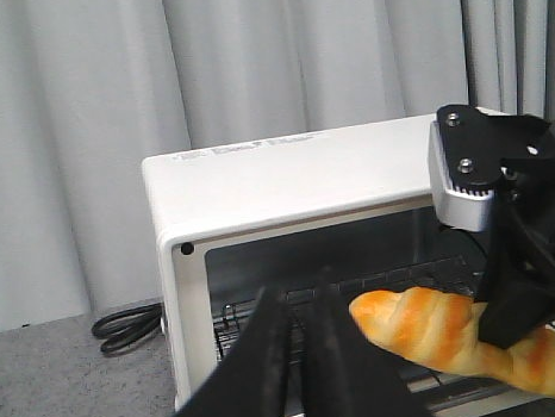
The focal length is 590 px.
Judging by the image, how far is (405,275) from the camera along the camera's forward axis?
0.545 metres

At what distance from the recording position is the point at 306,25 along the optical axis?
69.0 centimetres

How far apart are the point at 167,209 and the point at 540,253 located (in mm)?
223

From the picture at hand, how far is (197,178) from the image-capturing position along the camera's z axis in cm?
44.7

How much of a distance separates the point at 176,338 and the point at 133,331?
282 mm

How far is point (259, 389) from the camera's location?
78 millimetres

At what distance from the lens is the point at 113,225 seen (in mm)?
692

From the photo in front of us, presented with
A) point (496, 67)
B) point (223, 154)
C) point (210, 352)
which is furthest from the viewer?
point (496, 67)

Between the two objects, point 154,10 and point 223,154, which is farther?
point 154,10

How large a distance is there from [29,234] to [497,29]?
63.0 cm

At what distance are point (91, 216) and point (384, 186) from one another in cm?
41.1

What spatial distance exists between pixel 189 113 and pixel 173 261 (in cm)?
36.4

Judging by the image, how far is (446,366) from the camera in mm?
385

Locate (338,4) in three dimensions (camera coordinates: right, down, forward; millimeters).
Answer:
(71, -238, 667)

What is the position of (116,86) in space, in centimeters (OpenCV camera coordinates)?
(-17.5, -13.3, 63.6)

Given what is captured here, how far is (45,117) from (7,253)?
150 mm

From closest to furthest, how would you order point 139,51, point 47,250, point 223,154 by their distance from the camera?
point 223,154
point 139,51
point 47,250

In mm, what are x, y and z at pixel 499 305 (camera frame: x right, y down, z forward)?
(129, 56, 343)

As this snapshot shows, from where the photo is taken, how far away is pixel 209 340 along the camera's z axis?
0.368 m

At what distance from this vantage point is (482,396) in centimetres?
43.2

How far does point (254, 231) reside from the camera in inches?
14.12

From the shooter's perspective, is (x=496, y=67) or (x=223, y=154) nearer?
(x=223, y=154)

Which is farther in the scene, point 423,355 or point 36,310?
point 36,310
